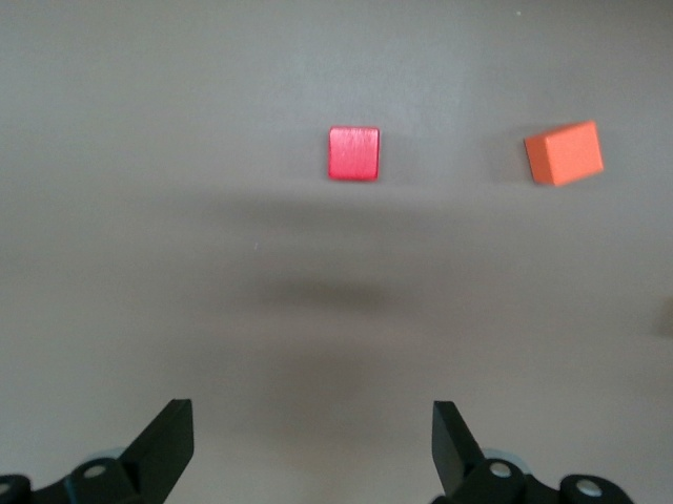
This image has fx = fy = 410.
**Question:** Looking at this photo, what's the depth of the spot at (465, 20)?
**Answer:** From the lens, the spot at (465, 20) is about 40.7 centimetres away.

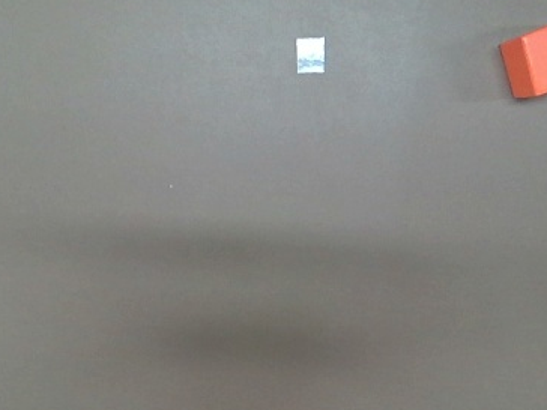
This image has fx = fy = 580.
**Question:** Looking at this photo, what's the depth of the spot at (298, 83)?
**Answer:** From the lens, the spot at (298, 83) is about 53.9 centimetres away.

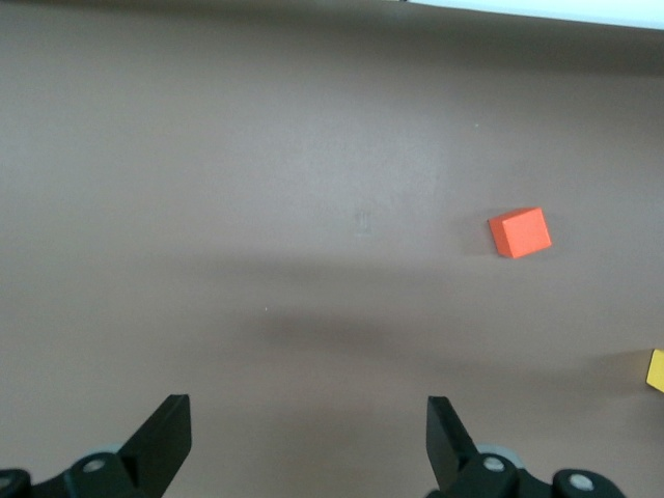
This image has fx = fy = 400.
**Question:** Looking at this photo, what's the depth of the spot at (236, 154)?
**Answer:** From the lens, the spot at (236, 154) is about 52.6 centimetres away.

